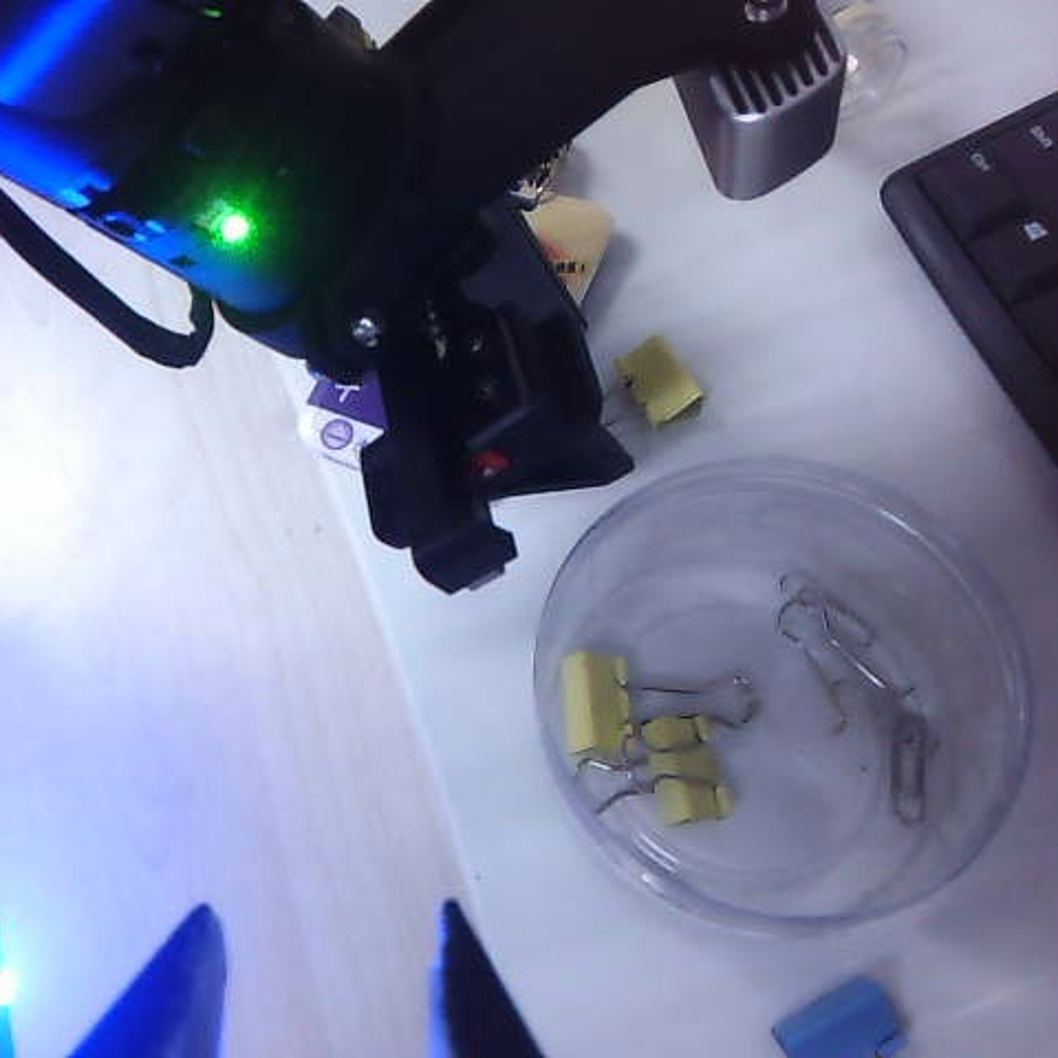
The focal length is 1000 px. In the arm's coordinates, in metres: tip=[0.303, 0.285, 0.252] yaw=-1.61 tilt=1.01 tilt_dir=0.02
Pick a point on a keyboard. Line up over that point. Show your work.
Keyboard: pixel (1012, 214)
Where the gripper would land: (466, 980)
Gap right in the image ≈ 0.159 m
Gap up in the image ≈ 0.202 m
Image right, in the arm's axes = (cos(yaw), sin(yaw)) = (cos(-1.61), sin(-1.61)) = (-0.039, -0.999)
Image up, in the arm's axes = (-sin(yaw), cos(yaw)) = (0.999, -0.039)
Move = gap right * image right + gap up * image up = 0.159 * (-0.039, -0.999) + 0.202 * (0.999, -0.039) = (0.196, -0.167) m
Goal = tip + move = (0.303, 0.285) + (0.196, -0.167) = (0.499, 0.118) m
Length of the move = sqrt(0.196^2 + (-0.167)^2) = 0.257 m
Lined up before moving (within 0.02 m)? 0.257 >= 0.02, so no
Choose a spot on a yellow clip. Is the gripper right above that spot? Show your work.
Yellow clip: pixel (660, 380)
Where the gripper would land: (466, 980)
Gap right in the image ≈ 0.059 m
Gap up in the image ≈ 0.163 m
Image right, in the arm's axes = (cos(yaw), sin(yaw)) = (cos(-1.61), sin(-1.61)) = (-0.039, -0.999)
Image up, in the arm's axes = (-sin(yaw), cos(yaw)) = (0.999, -0.039)
Move = gap right * image right + gap up * image up = 0.059 * (-0.039, -0.999) + 0.163 * (0.999, -0.039) = (0.161, -0.065) m
Goal = tip + move = (0.303, 0.285) + (0.161, -0.065) = (0.464, 0.220) m
Length of the move = sqrt(0.161^2 + (-0.065)^2) = 0.174 m
Lined up (within 0.02 m)? 0.174 >= 0.02, so no
